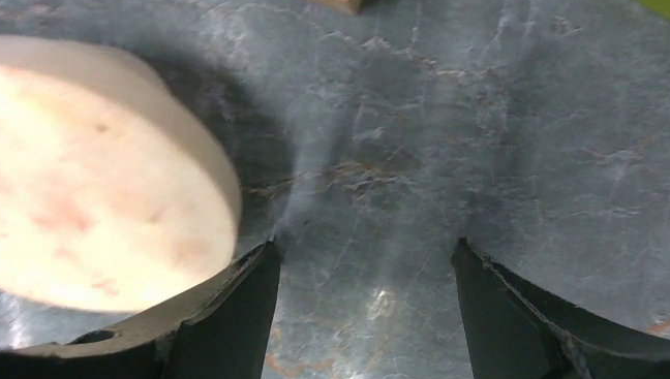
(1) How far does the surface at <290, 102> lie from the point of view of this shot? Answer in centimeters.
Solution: Estimated at 14.2 centimeters.
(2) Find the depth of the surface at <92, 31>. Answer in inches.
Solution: Maybe 5.6 inches.
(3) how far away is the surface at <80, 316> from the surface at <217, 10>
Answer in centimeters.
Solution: That's roughly 12.2 centimeters.
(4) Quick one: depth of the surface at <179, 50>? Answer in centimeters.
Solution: About 14.2 centimeters from the camera.
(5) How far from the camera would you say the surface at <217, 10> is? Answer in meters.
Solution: Close to 0.138 meters.
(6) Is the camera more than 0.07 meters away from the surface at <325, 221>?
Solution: Yes
